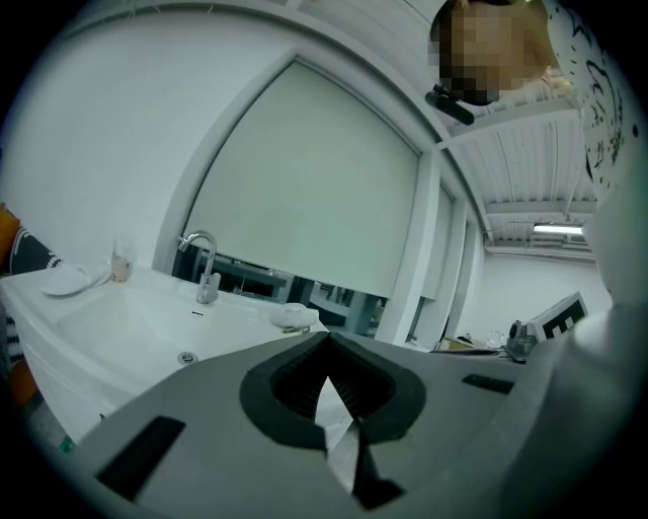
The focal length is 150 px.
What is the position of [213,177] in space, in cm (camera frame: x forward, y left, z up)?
(57.8, 52.9, 38.0)

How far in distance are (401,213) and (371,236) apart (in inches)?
15.86

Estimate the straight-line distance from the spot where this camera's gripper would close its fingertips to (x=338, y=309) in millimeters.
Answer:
1601

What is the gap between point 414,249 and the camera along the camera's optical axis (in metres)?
1.151

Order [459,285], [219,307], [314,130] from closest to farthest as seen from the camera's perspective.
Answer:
1. [219,307]
2. [314,130]
3. [459,285]

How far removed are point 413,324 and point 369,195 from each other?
1696 mm

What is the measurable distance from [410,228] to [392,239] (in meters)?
0.266

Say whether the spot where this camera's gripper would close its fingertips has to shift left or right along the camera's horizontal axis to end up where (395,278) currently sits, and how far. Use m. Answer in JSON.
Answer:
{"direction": "right", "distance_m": 0.578}

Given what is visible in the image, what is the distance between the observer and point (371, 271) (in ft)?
3.484

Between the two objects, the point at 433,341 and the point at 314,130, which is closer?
the point at 314,130

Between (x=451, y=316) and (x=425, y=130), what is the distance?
2511 millimetres

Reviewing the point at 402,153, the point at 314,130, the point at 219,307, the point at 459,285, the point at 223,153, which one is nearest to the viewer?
the point at 219,307

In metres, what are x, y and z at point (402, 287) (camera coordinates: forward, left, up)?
(1.152, -0.629, -0.239)

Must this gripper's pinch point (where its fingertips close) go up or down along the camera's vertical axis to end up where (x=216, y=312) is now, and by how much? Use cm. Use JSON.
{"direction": "down", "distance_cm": 13.5}

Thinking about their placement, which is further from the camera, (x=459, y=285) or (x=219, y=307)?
(x=459, y=285)

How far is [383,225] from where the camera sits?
1076 millimetres

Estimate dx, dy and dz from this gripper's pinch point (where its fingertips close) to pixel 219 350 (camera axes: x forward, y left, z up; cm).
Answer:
(20.4, 28.3, -18.7)

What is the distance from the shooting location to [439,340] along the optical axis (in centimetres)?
145.3

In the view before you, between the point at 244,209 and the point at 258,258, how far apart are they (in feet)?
0.829

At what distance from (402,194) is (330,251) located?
838mm

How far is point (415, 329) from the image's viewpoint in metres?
1.701

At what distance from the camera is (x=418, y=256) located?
1105 millimetres

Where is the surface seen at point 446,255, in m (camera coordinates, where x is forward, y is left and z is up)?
(1.618, -1.512, 0.026)

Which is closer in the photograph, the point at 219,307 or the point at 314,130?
the point at 219,307

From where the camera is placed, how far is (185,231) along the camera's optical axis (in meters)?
0.554

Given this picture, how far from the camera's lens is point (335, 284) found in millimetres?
940

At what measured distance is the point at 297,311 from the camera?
1.768ft
